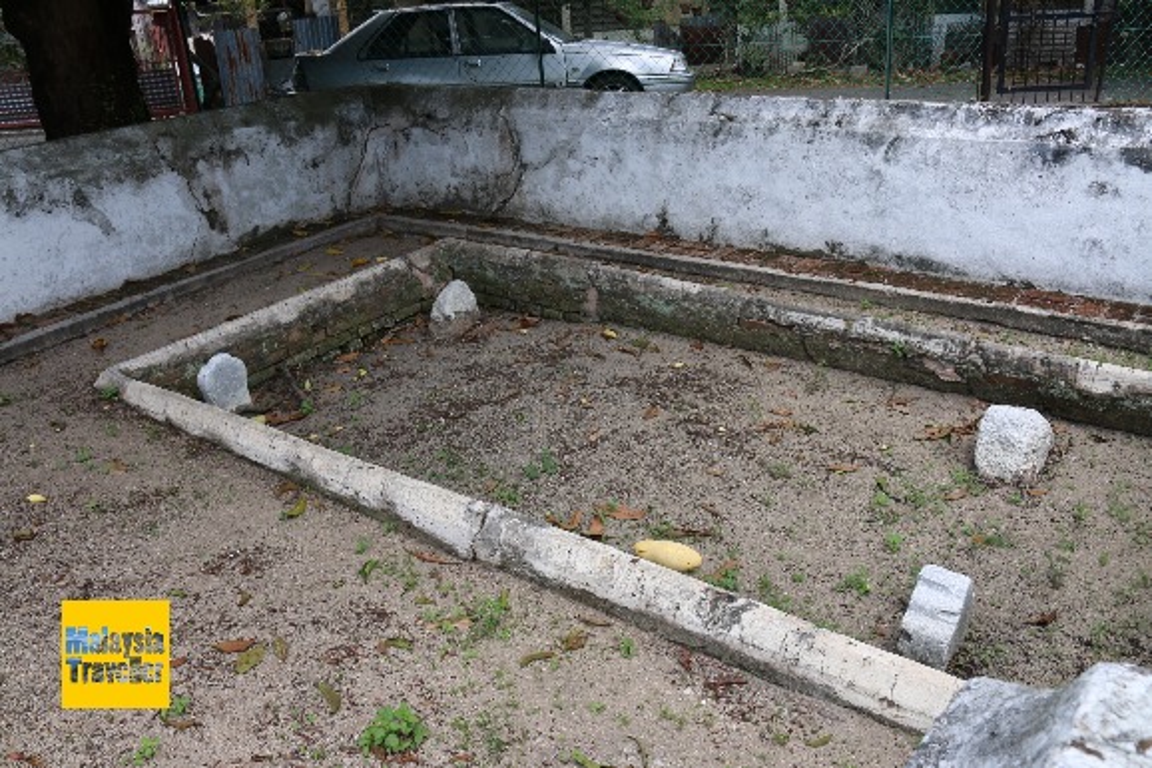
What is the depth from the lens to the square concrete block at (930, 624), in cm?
326.0
